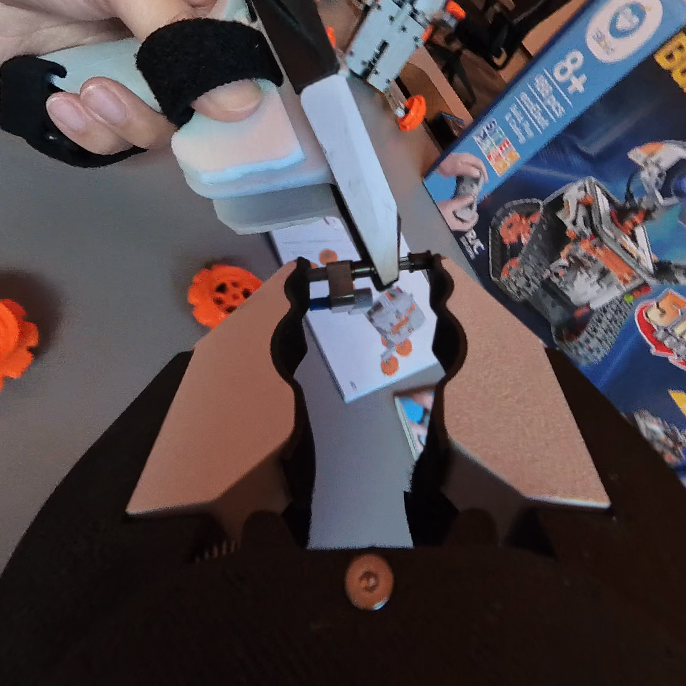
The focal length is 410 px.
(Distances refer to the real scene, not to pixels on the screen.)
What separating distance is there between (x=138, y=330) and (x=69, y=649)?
14.6cm

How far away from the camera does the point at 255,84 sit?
119 mm

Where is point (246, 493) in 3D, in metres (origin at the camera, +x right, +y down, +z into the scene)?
(-0.015, 0.023, 0.070)

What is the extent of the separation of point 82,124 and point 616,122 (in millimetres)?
317

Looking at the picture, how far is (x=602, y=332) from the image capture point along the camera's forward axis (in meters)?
0.29

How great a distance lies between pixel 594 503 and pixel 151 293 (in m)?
0.19

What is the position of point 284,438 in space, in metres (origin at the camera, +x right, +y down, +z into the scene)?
(-0.010, 0.016, 0.076)

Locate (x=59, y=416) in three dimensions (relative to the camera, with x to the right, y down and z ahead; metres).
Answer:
(-0.098, 0.023, 0.158)

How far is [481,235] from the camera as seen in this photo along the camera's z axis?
35.5 cm

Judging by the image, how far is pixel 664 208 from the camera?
0.25 meters

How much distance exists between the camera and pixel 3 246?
0.17 m

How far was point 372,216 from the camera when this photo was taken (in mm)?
127

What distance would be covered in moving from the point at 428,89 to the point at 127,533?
0.63m

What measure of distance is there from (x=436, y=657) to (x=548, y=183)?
339 mm

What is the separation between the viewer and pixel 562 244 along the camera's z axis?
11.89 inches

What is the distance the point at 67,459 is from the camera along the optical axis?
0.15 m

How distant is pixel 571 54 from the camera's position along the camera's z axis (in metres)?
0.27
